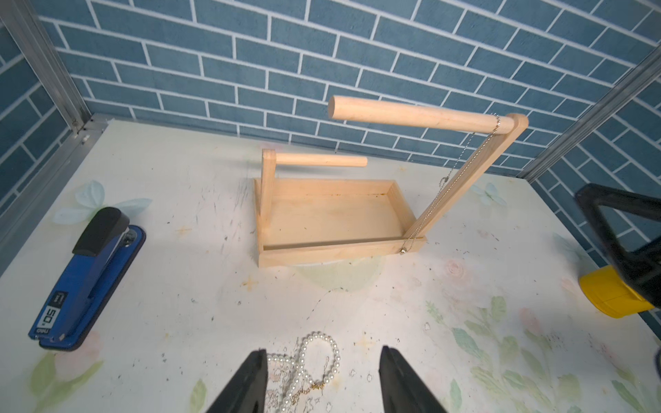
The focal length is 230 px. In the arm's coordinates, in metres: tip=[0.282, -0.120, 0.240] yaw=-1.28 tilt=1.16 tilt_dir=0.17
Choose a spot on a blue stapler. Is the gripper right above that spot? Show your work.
Blue stapler: at (90, 272)
Where the gripper would land: (271, 396)
Offset right in the image ≈ -0.223 m
Offset up in the image ≈ 0.104 m
Image right, in the arm's axes = (cos(yaw), sin(yaw)) = (cos(-1.28), sin(-1.28)) = (0.287, -0.958)
Image up, in the arm's axes = (-sin(yaw), cos(yaw)) = (0.958, 0.287)
Move = offset right · image right + offset up · image up = -0.223 · (0.287, -0.958) + 0.104 · (0.958, 0.287) = (0.036, 0.243) m
Goal = tip + move = (0.282, -0.120) + (0.036, 0.243) = (0.318, 0.123) m
Distance to move = √(0.036² + 0.243²) = 0.246 m
Lined up (within 0.02 m)? 0.246 ≥ 0.02, so no
